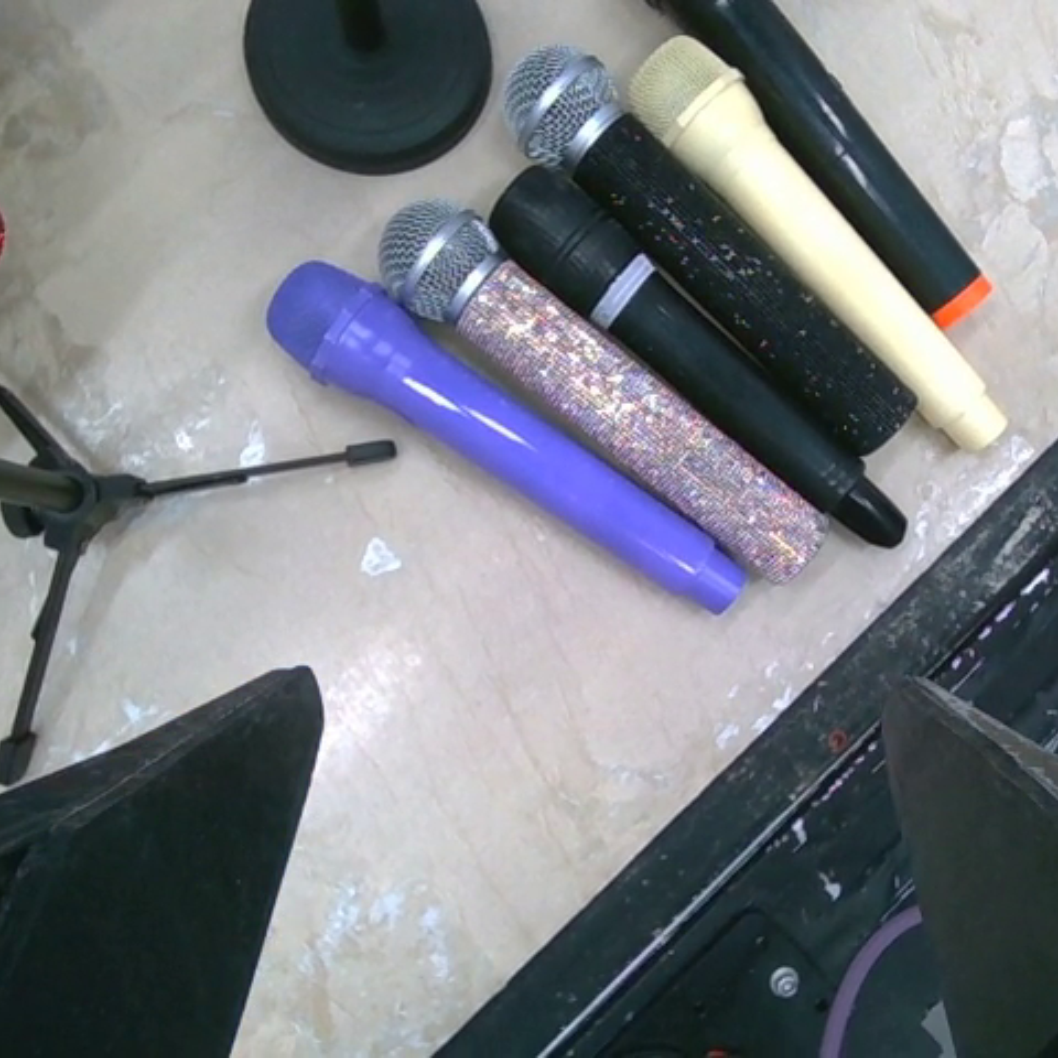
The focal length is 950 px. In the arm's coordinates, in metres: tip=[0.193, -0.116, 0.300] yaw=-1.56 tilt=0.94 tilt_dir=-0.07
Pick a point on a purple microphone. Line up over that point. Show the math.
Purple microphone: at (344, 331)
Spot straight below the gripper: (558, 645)
Gap right in the picture ≈ -0.090 m
Gap up in the picture ≈ 0.128 m
Picture right, in the arm's axes = (cos(yaw), sin(yaw)) = (cos(-1.56), sin(-1.56)) = (0.011, -1.000)
Picture up, in the arm's axes = (-sin(yaw), cos(yaw)) = (1.000, 0.011)
Move = gap right × picture right + gap up × picture up = -0.090 × (0.011, -1.000) + 0.128 × (1.000, 0.011) = (0.127, 0.091) m
Goal = tip + move = (0.193, -0.116) + (0.127, 0.091) = (0.320, -0.025) m
Distance to move = √(0.127² + 0.091²) = 0.156 m
Already lined up (within 0.02 m)? 0.156 ≥ 0.02, so no
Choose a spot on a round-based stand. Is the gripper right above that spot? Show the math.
Round-based stand: at (364, 67)
Spot straight below the gripper: (558, 645)
Gap right in the picture ≈ -0.090 m
Gap up in the picture ≈ 0.256 m
Picture right, in the arm's axes = (cos(yaw), sin(yaw)) = (cos(-1.56), sin(-1.56)) = (0.011, -1.000)
Picture up, in the arm's axes = (-sin(yaw), cos(yaw)) = (1.000, 0.011)
Move = gap right × picture right + gap up × picture up = -0.090 × (0.011, -1.000) + 0.256 × (1.000, 0.011) = (0.255, 0.093) m
Goal = tip + move = (0.193, -0.116) + (0.255, 0.093) = (0.448, -0.023) m
Distance to move = √(0.255² + 0.093²) = 0.271 m
Lined up (within 0.02 m)? 0.271 ≥ 0.02, so no
